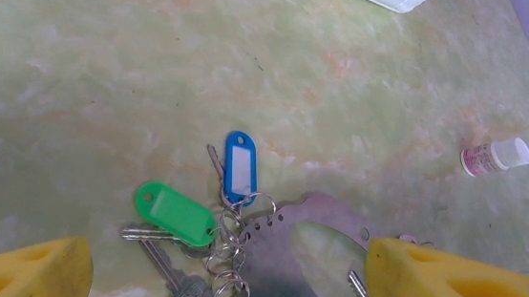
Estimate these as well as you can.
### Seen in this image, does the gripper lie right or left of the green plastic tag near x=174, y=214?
right

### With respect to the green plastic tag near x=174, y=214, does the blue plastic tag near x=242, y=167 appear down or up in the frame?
up

